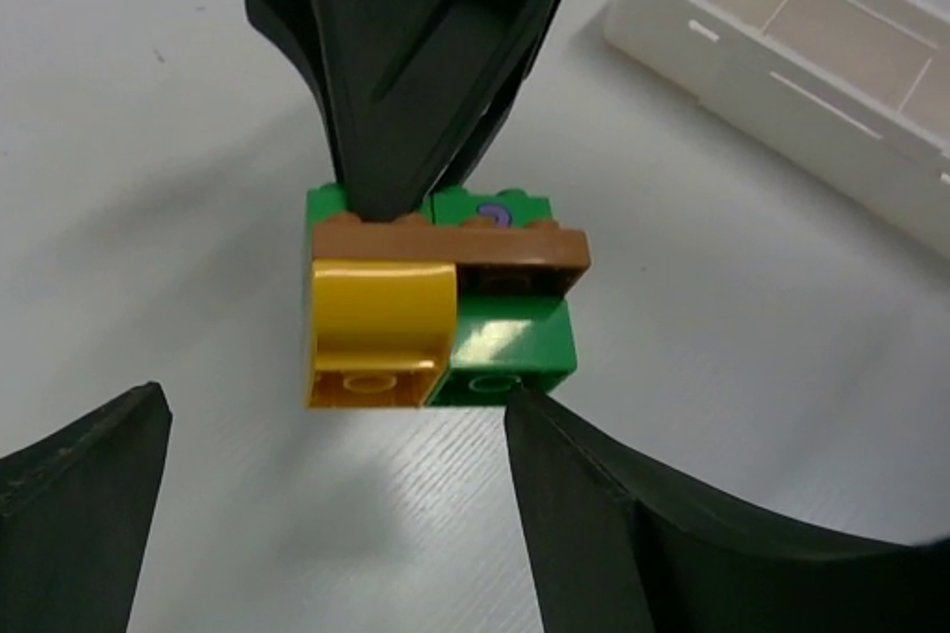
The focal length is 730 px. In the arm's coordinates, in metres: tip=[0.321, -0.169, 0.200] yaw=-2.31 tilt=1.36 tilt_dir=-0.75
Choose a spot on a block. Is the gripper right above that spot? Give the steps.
Block: pixel (438, 312)
Where the gripper would land: (333, 562)
Gap right in the image ≈ 0.021 m
Gap up in the image ≈ 0.017 m
Image right, in the arm's axes = (cos(yaw), sin(yaw)) = (cos(-2.31), sin(-2.31)) = (-0.674, -0.739)
Image up, in the arm's axes = (-sin(yaw), cos(yaw)) = (0.739, -0.674)
Move = gap right × image right + gap up × image up = 0.021 × (-0.674, -0.739) + 0.017 × (0.739, -0.674) = (-0.002, -0.027) m
Goal = tip + move = (0.321, -0.169) + (-0.002, -0.027) = (0.319, -0.196) m
Distance to move = √((-0.002)² + (-0.027)²) = 0.027 m
Lined up (within 0.02 m)? 0.027 ≥ 0.02, so no
